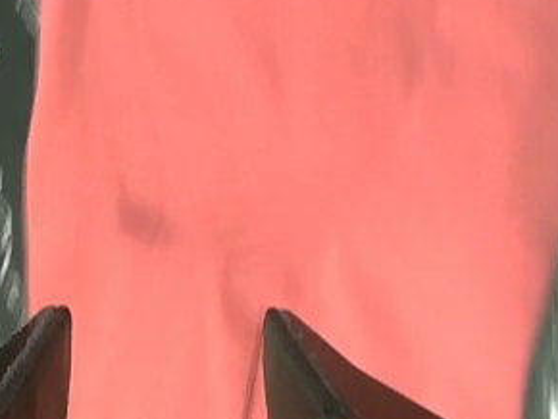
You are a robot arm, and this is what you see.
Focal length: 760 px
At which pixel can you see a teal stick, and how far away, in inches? Can't see any teal stick
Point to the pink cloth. [320, 83]
